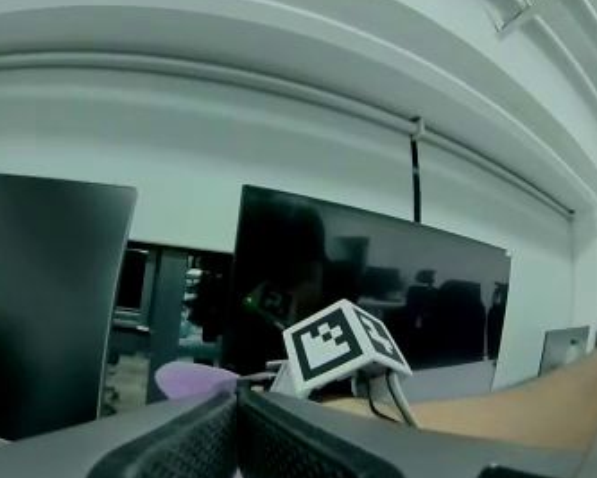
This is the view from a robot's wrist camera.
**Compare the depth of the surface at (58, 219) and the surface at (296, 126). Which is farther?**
Between the surface at (58, 219) and the surface at (296, 126), the object deeper in the scene is the surface at (296, 126).

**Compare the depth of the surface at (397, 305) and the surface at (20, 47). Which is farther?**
Between the surface at (397, 305) and the surface at (20, 47), the object deeper in the scene is the surface at (20, 47).

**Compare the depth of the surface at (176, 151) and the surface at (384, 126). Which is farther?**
Between the surface at (176, 151) and the surface at (384, 126), the object deeper in the scene is the surface at (384, 126).

